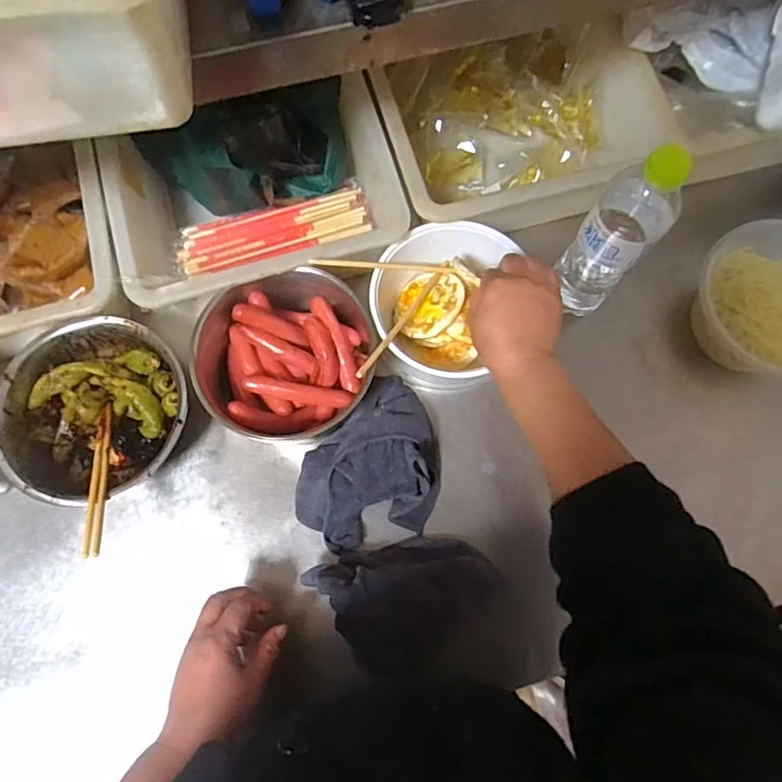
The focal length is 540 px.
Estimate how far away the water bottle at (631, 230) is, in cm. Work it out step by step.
Edges: (690, 154), (561, 297)
Real size ≈ 18.4 cm
Size in pixels = √((690 - 561)² + (297 - 154)²) = 193 px
Depth = focal length · real size / size in pixels = 540 · 18.4 / 193 = 51.5 cm
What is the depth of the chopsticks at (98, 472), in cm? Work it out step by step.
Edges: (109, 404), (89, 558)
Real size ≈ 14.8 cm
Size in pixels = √((109 - 89)² + (558 - 404)²) = 155 px
Depth = focal length · real size / size in pixels = 540 · 14.8 / 155 = 51.6 cm
